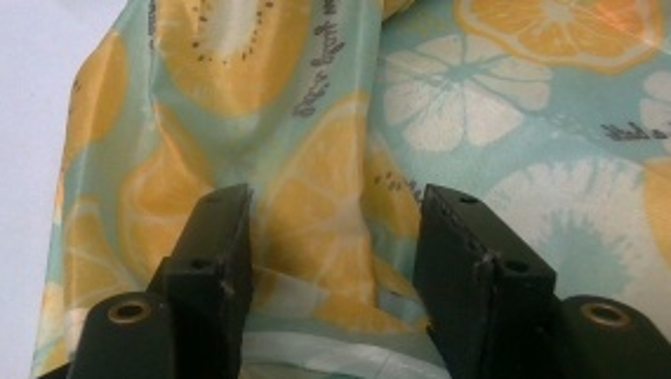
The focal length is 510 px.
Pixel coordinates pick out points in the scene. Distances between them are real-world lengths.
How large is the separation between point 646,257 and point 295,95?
0.078 metres

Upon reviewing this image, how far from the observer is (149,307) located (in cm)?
6.8

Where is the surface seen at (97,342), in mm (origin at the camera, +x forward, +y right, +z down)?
(60, -29, 19)

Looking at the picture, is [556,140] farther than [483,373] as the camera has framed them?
Yes

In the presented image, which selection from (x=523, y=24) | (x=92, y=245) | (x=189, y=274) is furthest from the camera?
(x=523, y=24)

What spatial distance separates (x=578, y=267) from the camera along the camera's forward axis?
0.337ft

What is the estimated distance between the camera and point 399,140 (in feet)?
0.406

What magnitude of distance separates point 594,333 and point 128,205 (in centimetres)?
7.8

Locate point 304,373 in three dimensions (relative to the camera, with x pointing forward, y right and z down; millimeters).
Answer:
(81, -5, 29)

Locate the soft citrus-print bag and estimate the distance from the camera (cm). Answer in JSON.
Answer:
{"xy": [516, 100], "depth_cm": 12.0}

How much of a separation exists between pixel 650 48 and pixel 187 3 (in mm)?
115

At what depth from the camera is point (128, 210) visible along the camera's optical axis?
0.310 feet

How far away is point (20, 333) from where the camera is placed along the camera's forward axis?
110mm

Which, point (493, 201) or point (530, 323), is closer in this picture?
point (530, 323)

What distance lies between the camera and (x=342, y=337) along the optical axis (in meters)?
0.085

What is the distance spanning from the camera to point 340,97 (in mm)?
119

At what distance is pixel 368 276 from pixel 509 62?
0.070 metres

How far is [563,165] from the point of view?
10.8 cm
